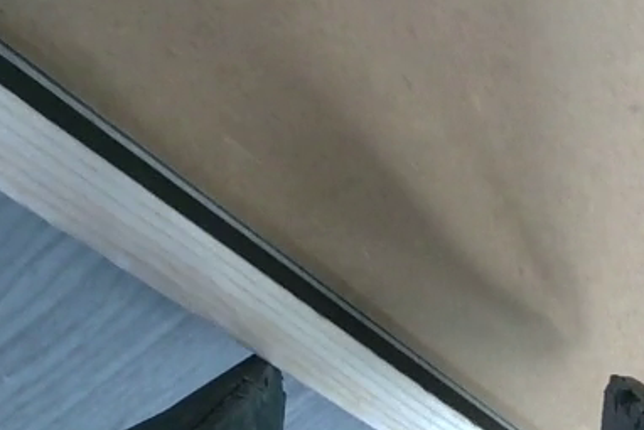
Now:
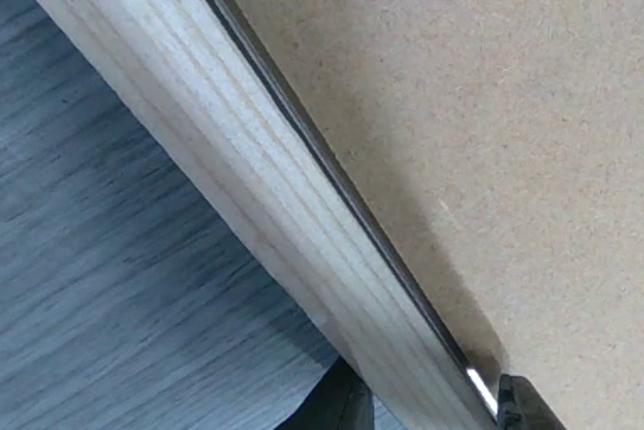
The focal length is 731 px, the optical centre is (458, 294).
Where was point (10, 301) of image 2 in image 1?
[2, 267]
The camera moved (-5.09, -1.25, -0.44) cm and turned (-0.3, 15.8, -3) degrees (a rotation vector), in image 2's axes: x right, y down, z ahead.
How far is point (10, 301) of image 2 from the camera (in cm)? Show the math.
Match in image 1: (2, 267)
Lens distortion: small
Without the rotation = (2, 267) rotated by (0.3, -15.8, 3) degrees = (-344, 219)
Disparity in x = -344 − 10 = -354 px
Pixels from centre = -344 − 458 = -802 px
Depth = (focal length × move right − pixels from centre × move ahead) ÷ disparity = (731 × (-5.09) − (-802) × (-0.44)) ÷ (-354) = (-3720.79 − 352.88) ÷ (-354) = -4073.67 ÷ (-354) = 11.5 cm
